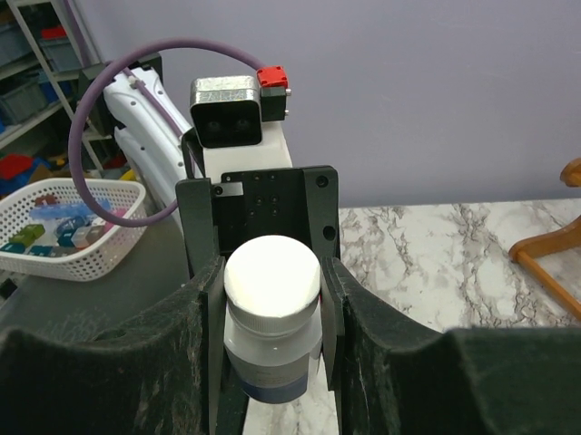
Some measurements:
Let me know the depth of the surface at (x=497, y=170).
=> Around 68.8 centimetres.
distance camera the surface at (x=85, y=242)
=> Around 69.3 centimetres.
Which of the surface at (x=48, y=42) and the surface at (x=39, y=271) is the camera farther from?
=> The surface at (x=48, y=42).
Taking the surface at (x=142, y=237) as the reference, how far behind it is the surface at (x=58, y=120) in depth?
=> Around 178.4 centimetres.
